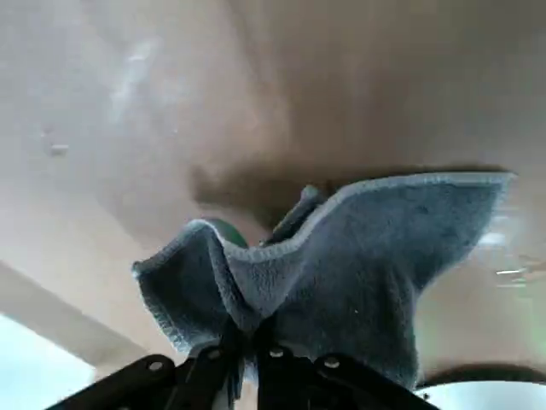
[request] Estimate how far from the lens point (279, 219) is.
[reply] That's 18 centimetres.
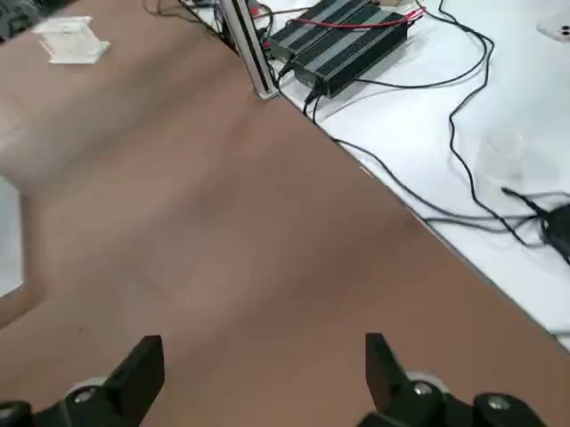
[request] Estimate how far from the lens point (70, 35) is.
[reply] That's 109 centimetres.
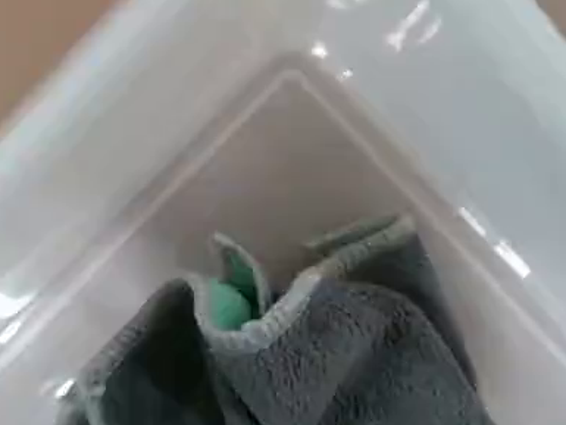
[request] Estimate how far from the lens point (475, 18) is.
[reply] That's 19 centimetres.
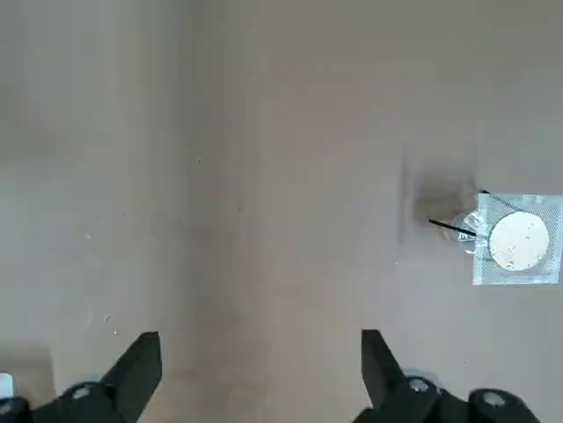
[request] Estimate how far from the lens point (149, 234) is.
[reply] That's 58 centimetres.
